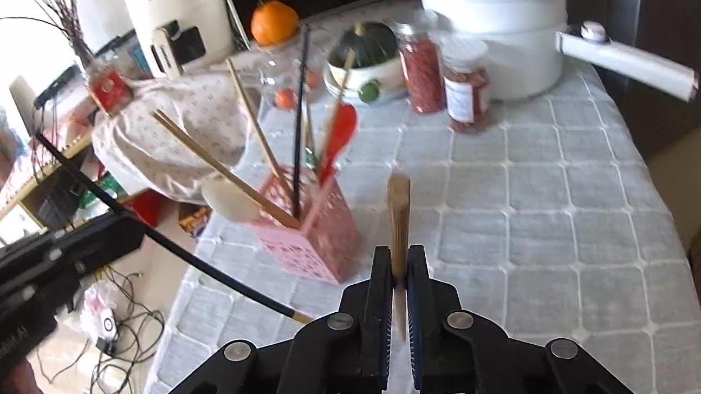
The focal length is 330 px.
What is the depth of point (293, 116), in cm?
55.9
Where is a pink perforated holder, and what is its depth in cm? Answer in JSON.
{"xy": [318, 250], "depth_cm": 28.1}
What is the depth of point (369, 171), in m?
0.43
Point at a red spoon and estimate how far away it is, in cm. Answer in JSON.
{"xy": [343, 133], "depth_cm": 28.4}
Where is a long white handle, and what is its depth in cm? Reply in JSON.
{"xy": [637, 64], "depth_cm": 33.3}
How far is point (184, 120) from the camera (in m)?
0.61
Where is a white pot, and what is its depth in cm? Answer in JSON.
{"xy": [511, 3], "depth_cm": 35.6}
